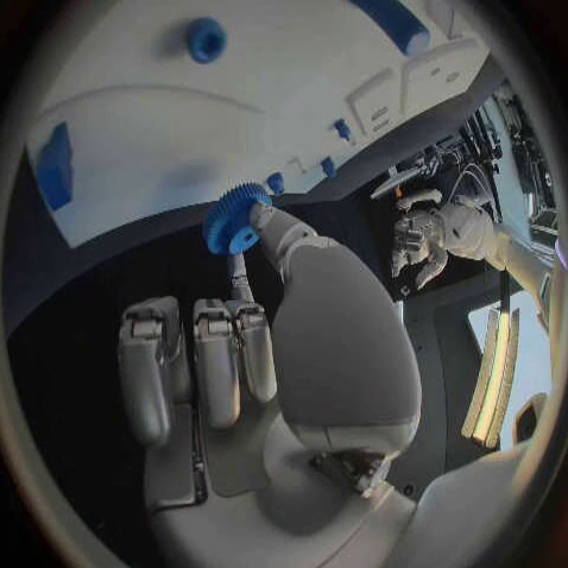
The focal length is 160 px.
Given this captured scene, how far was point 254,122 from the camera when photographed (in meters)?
0.102

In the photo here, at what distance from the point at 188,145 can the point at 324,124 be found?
0.460ft

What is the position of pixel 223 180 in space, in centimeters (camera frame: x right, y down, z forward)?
(-6.4, -8.9, 15.1)

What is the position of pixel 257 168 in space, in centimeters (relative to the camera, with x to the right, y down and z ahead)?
(-3.0, -10.7, 16.5)

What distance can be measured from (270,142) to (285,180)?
0.344 feet

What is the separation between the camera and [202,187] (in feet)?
0.459

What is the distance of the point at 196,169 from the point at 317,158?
0.179 metres

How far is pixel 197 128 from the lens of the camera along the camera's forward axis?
0.078 metres

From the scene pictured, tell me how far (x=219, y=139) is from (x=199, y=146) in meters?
0.016

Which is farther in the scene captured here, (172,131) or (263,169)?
(263,169)

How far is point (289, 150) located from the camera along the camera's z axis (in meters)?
0.163

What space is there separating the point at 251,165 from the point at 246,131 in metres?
0.050

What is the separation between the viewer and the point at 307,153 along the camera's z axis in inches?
7.43

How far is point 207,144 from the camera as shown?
96 millimetres

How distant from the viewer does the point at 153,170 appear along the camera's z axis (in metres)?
0.082

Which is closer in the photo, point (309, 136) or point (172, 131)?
point (172, 131)

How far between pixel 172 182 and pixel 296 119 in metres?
0.118

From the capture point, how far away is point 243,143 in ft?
0.382

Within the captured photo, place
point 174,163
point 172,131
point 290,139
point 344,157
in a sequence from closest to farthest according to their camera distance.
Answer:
point 172,131 → point 174,163 → point 290,139 → point 344,157

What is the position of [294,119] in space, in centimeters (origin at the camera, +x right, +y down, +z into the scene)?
(1.0, -11.9, 11.7)

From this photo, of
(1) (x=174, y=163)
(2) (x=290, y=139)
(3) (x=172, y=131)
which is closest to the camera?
(3) (x=172, y=131)

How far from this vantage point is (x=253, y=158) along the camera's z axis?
0.477ft
